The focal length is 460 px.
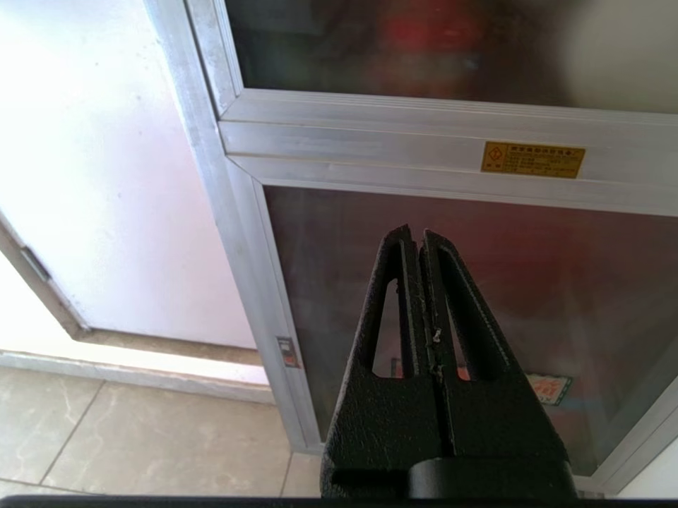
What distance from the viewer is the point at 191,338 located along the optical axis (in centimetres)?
114.8

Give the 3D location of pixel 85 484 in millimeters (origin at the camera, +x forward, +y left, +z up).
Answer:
(1130, 595, -545)

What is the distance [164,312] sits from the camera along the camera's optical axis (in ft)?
3.594

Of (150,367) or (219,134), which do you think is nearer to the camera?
(219,134)

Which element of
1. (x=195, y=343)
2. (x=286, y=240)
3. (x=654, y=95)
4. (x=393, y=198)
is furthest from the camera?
(x=195, y=343)

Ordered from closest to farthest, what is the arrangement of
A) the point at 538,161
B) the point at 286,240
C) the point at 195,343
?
the point at 538,161 < the point at 286,240 < the point at 195,343

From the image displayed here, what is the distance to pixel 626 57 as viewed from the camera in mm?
321

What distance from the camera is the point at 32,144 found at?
2.674ft

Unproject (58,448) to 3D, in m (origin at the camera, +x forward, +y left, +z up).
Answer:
(1.194, 0.691, -0.483)

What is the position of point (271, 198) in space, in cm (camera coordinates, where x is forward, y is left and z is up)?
(49.8, 7.1, 5.9)

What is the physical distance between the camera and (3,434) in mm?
1230

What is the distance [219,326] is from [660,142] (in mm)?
942

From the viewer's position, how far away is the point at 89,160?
2.652 ft

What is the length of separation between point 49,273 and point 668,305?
3.849 ft

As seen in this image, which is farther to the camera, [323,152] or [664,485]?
[664,485]

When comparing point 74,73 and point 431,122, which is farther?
point 74,73

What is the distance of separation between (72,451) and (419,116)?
123.5 centimetres

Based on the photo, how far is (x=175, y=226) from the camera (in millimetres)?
878

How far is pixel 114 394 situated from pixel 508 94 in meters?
1.288

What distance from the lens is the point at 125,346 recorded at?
1194 mm

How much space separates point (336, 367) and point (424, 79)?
0.471m

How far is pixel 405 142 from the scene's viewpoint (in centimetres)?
41.1

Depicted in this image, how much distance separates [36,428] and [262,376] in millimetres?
607
